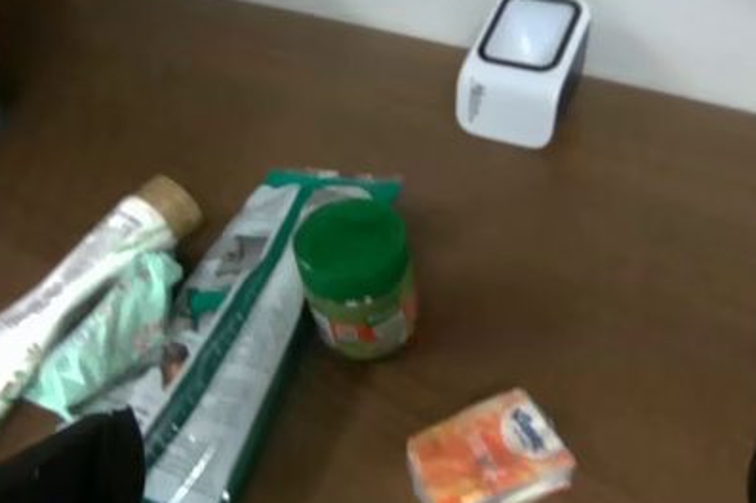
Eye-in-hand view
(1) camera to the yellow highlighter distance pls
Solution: I can't spot any yellow highlighter.
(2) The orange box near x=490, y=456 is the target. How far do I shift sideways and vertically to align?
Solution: 0.03 m right and 0.17 m down
